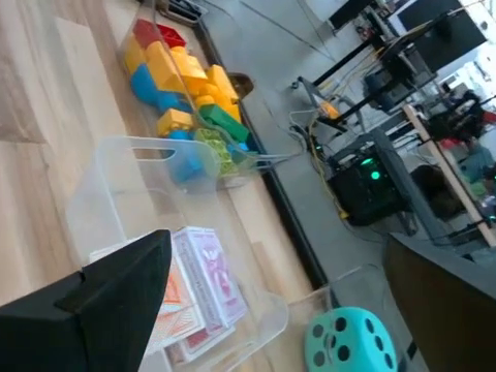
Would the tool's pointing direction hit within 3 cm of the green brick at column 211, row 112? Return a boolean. False
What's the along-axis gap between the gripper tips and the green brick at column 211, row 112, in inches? 12.6 in ahead.
